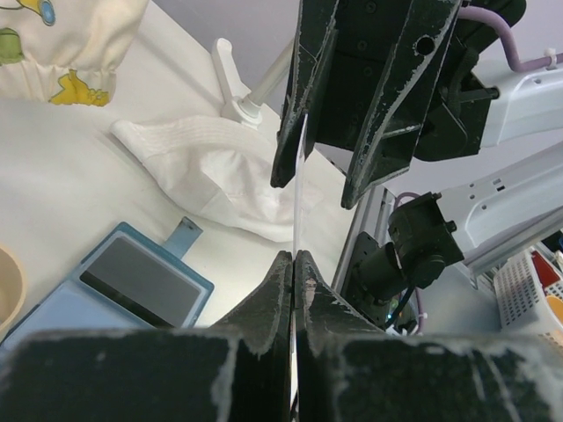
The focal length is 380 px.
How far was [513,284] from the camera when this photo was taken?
0.704m

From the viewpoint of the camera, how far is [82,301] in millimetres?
279

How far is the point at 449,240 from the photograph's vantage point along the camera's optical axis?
40.8 cm

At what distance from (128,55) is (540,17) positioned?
591 millimetres

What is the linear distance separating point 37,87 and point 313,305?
0.753 ft

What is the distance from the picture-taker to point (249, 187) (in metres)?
0.431

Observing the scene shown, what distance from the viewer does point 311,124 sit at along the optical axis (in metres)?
0.176

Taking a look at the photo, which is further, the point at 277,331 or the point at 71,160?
the point at 71,160

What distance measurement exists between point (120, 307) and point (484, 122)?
0.318 meters

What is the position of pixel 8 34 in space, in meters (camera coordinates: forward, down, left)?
(0.209, -0.094, 0.146)

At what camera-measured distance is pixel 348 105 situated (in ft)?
0.692

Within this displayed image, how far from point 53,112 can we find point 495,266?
0.832m

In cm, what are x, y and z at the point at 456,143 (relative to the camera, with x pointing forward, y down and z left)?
(29.5, -5.3, -13.9)

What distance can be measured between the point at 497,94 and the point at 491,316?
0.546 meters

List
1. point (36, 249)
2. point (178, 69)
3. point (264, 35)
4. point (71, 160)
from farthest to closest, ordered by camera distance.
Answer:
1. point (264, 35)
2. point (178, 69)
3. point (71, 160)
4. point (36, 249)

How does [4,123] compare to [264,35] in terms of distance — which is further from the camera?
[264,35]

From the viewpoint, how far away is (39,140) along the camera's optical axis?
0.354 metres

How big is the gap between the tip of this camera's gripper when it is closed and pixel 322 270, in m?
0.346

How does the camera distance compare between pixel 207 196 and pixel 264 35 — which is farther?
pixel 264 35

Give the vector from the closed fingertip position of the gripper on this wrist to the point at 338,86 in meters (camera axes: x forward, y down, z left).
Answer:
(0.058, -0.087, -0.026)

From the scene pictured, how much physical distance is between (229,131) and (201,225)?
14.2cm

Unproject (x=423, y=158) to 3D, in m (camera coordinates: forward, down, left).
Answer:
(0.304, -0.043, -0.116)

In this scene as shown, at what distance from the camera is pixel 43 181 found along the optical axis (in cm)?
33.1

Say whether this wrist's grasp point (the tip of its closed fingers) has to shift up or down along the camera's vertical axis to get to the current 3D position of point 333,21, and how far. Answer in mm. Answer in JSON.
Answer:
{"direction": "up", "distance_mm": 107}

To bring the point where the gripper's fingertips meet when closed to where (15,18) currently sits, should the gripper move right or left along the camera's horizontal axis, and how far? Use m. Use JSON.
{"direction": "left", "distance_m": 0.143}

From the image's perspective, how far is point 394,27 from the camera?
18.6cm

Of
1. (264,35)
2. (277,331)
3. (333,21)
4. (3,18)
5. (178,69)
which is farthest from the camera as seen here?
(264,35)
